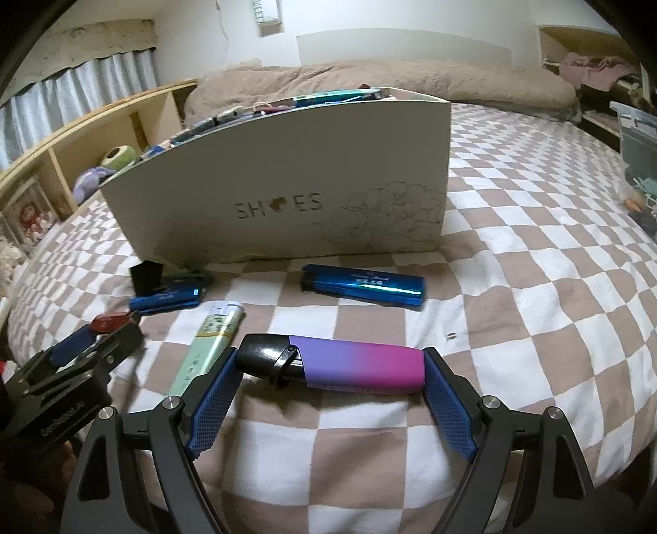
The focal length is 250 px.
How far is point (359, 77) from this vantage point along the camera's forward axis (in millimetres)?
778

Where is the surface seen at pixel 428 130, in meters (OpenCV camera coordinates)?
(0.058, -0.091, 0.124)

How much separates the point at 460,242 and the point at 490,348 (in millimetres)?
99

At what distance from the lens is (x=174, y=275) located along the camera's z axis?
19.2 cm

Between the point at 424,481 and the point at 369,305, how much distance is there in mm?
101

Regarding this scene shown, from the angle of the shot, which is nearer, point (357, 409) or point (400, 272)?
point (357, 409)

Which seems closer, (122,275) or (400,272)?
(400,272)

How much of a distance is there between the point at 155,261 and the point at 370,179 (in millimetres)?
205

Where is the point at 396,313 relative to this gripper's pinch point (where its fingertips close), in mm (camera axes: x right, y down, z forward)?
(36, -19, 12)

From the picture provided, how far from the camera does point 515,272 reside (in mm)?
142

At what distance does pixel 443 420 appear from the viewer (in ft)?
0.260

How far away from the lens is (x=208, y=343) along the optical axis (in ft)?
0.425

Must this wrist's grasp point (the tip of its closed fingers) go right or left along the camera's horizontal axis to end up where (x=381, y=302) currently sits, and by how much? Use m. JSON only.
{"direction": "right", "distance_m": 0.029}

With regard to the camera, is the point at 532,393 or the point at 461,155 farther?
the point at 461,155

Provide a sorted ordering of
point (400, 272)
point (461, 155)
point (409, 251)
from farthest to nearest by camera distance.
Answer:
1. point (461, 155)
2. point (409, 251)
3. point (400, 272)

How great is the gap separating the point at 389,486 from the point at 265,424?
0.062 m

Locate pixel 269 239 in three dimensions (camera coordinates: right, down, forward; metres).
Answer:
(-0.048, -0.033, 0.191)

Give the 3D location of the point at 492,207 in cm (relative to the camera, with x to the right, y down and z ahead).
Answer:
(16.2, -7.5, 21.0)

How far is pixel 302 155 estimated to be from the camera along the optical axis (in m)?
0.142

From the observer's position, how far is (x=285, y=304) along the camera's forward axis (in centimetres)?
15.9

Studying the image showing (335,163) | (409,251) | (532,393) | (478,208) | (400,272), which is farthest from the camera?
(478,208)

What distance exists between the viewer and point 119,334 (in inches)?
4.57

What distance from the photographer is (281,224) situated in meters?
0.181

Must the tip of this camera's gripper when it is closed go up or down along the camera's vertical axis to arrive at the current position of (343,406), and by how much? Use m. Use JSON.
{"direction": "down", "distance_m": 0.019}

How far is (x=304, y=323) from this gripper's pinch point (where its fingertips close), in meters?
0.026

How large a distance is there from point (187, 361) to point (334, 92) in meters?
0.236

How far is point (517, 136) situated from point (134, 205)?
29.43 inches
